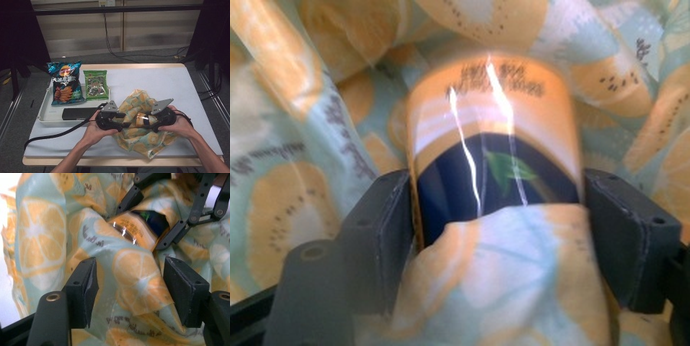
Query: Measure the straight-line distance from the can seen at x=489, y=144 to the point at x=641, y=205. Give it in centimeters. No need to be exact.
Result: 4 cm
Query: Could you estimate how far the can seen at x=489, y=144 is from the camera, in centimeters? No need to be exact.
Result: 8 cm
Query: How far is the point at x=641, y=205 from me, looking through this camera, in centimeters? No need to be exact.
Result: 8 cm
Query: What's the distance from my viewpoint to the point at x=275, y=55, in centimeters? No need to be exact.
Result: 11 cm
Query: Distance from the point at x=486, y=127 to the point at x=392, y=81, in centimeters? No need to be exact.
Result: 10 cm
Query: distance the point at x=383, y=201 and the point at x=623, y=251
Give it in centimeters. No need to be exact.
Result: 6 cm
